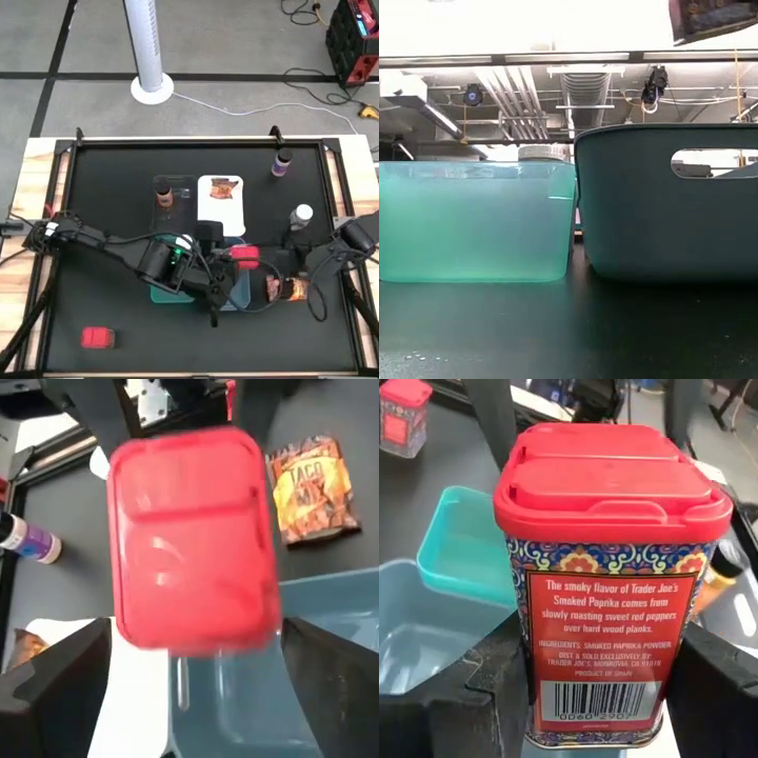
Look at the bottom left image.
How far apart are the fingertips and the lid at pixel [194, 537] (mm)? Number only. 31
